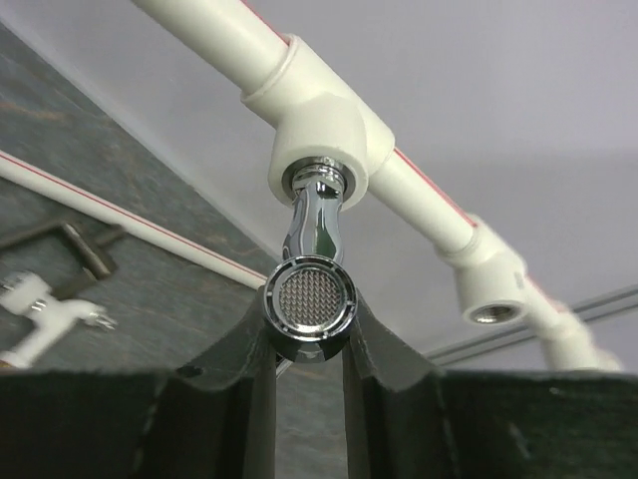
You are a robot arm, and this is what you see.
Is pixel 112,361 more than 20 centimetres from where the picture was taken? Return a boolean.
True
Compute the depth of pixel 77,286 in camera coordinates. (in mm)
416 millimetres.
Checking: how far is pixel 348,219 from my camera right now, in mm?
652 millimetres.
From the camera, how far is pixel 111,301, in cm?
45.0 centimetres.
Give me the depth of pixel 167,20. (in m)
0.127 metres.
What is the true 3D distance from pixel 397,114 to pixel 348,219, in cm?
19.3 centimetres.
